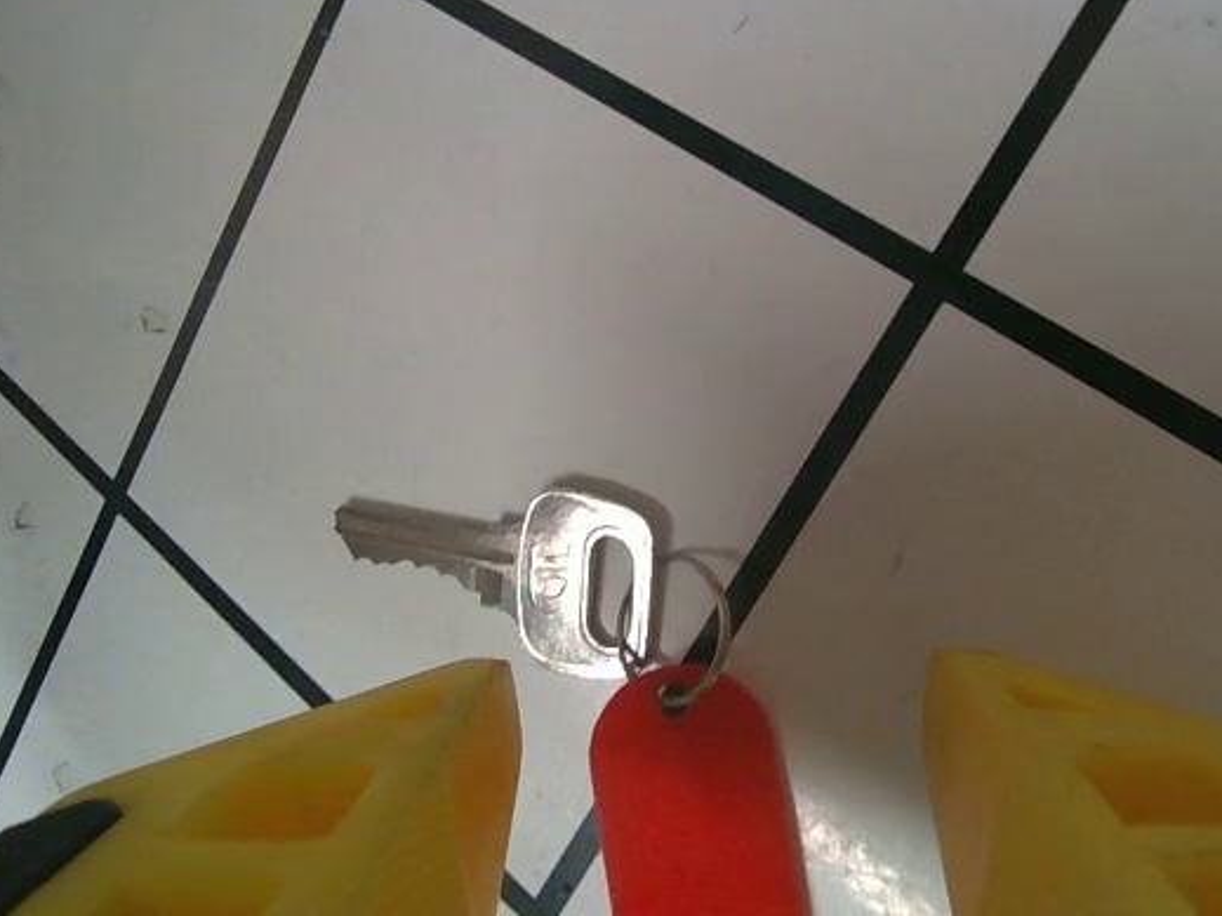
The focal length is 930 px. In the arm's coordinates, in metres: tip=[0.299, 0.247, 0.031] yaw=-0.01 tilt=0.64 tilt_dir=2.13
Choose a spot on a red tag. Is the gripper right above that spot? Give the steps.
Red tag: at (688, 797)
Where the gripper would land: (782, 655)
Offset right in the picture: about -0.010 m
Offset up in the picture: about -0.016 m
Picture right, in the arm's axes = (cos(yaw), sin(yaw)) = (cos(-0.01), sin(-0.01)) = (1.000, -0.010)
Picture up, in the arm's axes = (-sin(yaw), cos(yaw)) = (0.010, 1.000)
Move = offset right * picture right + offset up * picture up = -0.010 * (1.000, -0.010) + (-0.016) * (0.010, 1.000) = (-0.010, -0.016) m
Target = tip + move = (0.299, 0.247) + (-0.010, -0.016) = (0.289, 0.231) m
Length of the move = sqrt((-0.010)^2 + (-0.016)^2) = 0.019 m
Lined up (within 0.02 m)? 0.019 < 0.02, so yes
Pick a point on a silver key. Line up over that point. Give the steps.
Silver key: at (563, 575)
Where the gripper would land: (782, 655)
Offset right in the picture: about -0.029 m
Offset up in the picture: about 0.009 m
Picture right, in the arm's axes = (cos(yaw), sin(yaw)) = (cos(-0.01), sin(-0.01)) = (1.000, -0.010)
Picture up, in the arm's axes = (-sin(yaw), cos(yaw)) = (0.010, 1.000)
Move = offset right * picture right + offset up * picture up = -0.029 * (1.000, -0.010) + 0.009 * (0.010, 1.000) = (-0.029, 0.009) m
Target = tip + move = (0.299, 0.247) + (-0.029, 0.009) = (0.270, 0.256) m
Length of the move = sqrt((-0.029)^2 + 0.009^2) = 0.030 m
Already lined up (within 0.02 m)? 0.030 >= 0.02, so no
